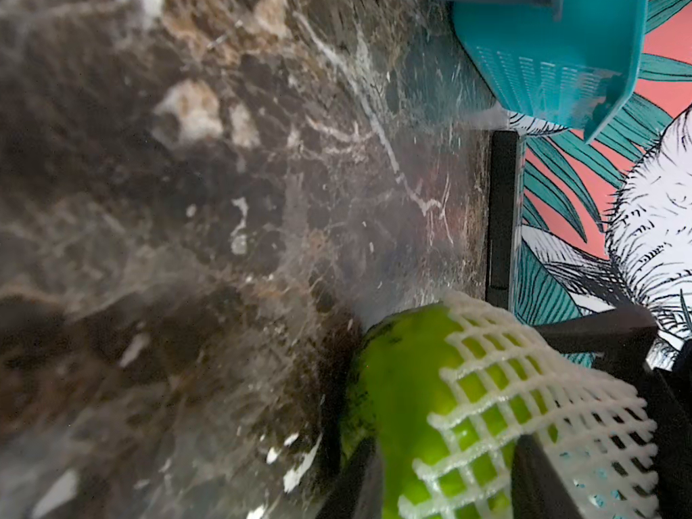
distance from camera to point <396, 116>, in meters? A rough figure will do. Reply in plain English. Point <396, 116> appears at a camera distance of 0.19 m.
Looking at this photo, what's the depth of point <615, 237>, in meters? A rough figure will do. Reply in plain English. The distance from the camera to point <615, 237> is 0.63 m.
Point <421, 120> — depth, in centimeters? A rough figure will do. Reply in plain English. Point <421, 120> has a depth from the camera of 22 cm.
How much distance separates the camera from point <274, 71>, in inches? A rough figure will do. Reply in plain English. The depth of point <274, 71> is 4 in.
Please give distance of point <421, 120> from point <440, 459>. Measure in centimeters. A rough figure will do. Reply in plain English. Measured in 3D, the distance from point <421, 120> to point <440, 459> is 15 cm.
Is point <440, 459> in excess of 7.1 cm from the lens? Yes
